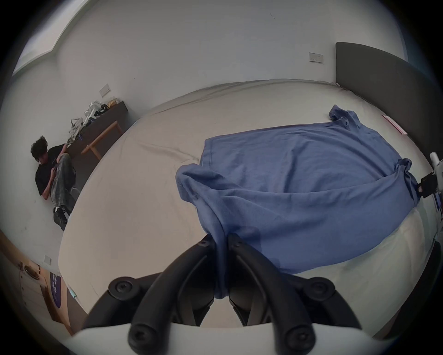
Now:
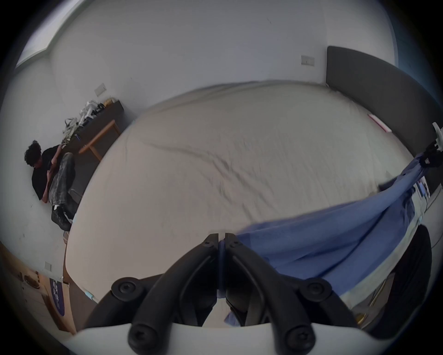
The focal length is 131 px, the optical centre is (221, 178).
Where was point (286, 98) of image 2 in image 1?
[293, 95]
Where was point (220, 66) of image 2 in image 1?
[224, 65]
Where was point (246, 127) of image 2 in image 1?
[244, 127]
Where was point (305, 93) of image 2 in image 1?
[314, 91]
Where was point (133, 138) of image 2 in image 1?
[130, 139]
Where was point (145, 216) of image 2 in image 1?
[122, 225]
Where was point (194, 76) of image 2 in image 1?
[198, 76]
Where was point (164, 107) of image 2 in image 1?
[166, 108]
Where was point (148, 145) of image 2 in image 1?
[141, 147]
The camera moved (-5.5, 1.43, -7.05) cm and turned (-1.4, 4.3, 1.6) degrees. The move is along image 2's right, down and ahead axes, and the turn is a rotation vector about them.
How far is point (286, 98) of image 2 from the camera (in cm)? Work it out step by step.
In image 1: (293, 95)
Lens distortion: too large to triangulate
Depth by eye ≈ 64.0 cm
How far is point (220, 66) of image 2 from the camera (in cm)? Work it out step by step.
In image 1: (224, 65)
Lens distortion: too large to triangulate
Depth by eye ≈ 89.8 cm
